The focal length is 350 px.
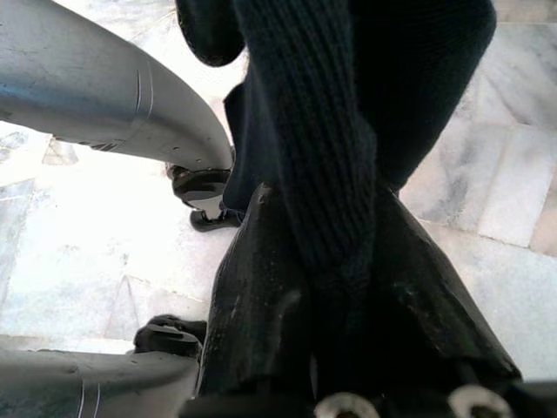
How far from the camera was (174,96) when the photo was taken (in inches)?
12.58

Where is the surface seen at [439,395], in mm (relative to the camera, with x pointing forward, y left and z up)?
(61, -28, -33)

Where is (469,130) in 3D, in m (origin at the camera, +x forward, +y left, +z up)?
(0.849, -0.459, 0.181)

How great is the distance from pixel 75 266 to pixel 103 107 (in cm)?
69.6

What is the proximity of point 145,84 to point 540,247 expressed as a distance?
846mm

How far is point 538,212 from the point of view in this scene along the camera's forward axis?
2.561ft

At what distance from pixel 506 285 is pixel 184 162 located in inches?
28.32

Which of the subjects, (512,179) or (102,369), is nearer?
(102,369)

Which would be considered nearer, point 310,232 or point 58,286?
point 310,232

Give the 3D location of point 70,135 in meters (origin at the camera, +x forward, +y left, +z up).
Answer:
(0.277, 0.168, 0.055)

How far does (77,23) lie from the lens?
239 mm

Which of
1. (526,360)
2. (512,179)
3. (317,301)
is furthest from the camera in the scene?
(512,179)

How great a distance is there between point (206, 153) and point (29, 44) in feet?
0.656

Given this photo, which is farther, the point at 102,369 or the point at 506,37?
the point at 506,37

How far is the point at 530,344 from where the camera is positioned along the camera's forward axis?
711 millimetres

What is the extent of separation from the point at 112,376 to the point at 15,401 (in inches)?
3.52

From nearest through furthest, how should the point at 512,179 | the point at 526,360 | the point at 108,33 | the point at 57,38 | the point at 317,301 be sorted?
the point at 317,301
the point at 57,38
the point at 108,33
the point at 526,360
the point at 512,179

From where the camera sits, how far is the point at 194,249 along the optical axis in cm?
80.3

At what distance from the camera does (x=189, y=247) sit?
80.6cm

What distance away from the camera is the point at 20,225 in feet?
2.848

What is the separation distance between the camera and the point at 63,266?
0.828 m

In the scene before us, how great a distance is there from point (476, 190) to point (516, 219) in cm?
10.3

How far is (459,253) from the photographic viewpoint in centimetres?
76.8
